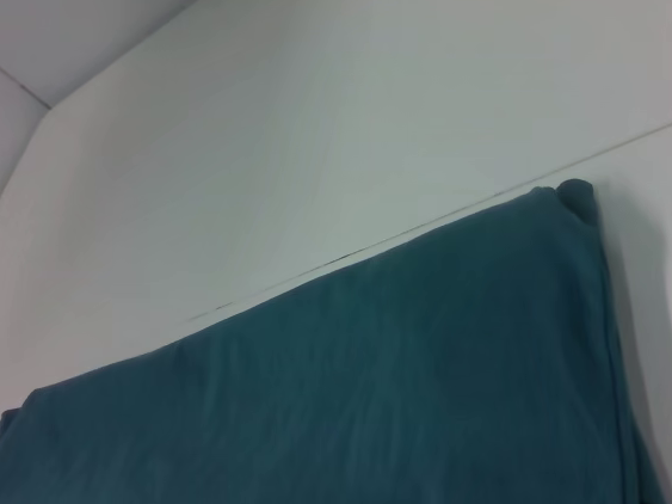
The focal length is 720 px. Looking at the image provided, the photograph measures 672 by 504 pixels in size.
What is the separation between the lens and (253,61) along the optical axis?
2.500 ft

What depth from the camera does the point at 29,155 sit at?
1.135 metres

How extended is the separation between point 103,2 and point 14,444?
674 millimetres

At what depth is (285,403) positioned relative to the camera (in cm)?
42.0

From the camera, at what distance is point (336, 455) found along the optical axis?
37.0cm

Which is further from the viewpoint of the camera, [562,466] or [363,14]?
[363,14]

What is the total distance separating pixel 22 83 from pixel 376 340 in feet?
3.274

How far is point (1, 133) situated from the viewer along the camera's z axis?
1149 mm

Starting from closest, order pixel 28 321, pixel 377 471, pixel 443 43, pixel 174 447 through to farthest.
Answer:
pixel 377 471, pixel 174 447, pixel 443 43, pixel 28 321

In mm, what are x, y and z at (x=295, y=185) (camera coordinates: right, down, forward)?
(-31, -51, 560)

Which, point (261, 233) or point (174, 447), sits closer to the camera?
point (174, 447)

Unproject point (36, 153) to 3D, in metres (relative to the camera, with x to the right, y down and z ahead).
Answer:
(-0.454, -0.149, 1.117)

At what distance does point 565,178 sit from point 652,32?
0.101m

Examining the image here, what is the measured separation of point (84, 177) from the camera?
90.8 centimetres

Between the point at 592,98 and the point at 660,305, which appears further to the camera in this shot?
the point at 592,98

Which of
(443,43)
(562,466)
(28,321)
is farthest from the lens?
(28,321)

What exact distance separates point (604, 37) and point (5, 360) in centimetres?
62.7

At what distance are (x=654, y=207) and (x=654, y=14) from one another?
0.139m

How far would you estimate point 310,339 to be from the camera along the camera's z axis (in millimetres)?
439

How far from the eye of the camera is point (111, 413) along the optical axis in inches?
21.26

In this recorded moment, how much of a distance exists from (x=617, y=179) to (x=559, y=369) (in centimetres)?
11.1

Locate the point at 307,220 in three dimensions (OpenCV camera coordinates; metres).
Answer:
(-0.021, -0.023, 0.521)

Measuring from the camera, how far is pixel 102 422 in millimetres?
542
